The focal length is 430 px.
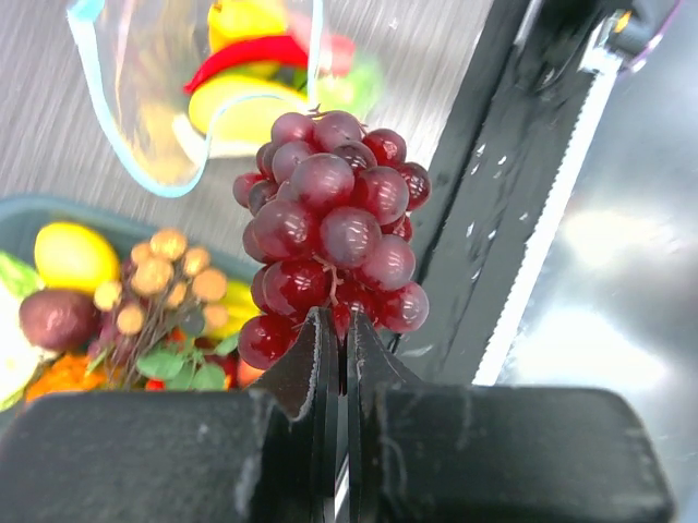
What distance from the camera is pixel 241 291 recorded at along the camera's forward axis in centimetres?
42.5

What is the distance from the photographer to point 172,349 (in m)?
0.36

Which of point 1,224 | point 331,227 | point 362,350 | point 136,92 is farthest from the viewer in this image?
point 1,224

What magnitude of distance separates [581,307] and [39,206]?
0.59 meters

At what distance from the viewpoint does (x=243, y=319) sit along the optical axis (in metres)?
0.42

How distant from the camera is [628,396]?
53.2cm

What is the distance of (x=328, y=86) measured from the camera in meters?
0.38

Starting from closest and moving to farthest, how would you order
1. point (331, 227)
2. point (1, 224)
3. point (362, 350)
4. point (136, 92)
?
1. point (362, 350)
2. point (331, 227)
3. point (136, 92)
4. point (1, 224)

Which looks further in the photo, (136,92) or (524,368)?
(524,368)

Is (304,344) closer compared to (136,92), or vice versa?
(304,344)

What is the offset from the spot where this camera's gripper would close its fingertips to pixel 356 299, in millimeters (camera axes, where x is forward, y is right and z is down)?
(9, 6, -5)

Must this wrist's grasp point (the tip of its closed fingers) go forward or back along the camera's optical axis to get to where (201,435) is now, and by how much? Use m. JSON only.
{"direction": "back", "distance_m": 0.117}

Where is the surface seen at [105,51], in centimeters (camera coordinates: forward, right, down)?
(24.6, -14.2, -12.3)

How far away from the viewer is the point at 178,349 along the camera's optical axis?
1.180ft

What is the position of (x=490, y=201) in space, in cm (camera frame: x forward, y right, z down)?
(49.9, 16.4, -7.4)

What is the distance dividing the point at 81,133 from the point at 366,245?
0.44 m

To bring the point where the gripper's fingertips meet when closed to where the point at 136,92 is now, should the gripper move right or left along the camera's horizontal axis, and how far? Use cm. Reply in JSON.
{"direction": "left", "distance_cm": 14.5}

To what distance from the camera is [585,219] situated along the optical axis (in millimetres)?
512

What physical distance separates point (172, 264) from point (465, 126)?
1.185 feet

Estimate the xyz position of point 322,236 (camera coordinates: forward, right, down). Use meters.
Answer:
(0.154, -0.010, -0.010)

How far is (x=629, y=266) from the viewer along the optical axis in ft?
1.71

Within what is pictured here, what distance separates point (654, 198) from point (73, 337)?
0.65m

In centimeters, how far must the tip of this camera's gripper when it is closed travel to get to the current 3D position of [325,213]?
3.8

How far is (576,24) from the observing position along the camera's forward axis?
47.1 cm

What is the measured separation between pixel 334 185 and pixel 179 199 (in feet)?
1.19

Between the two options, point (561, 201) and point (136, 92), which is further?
point (561, 201)

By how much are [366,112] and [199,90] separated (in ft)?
0.59
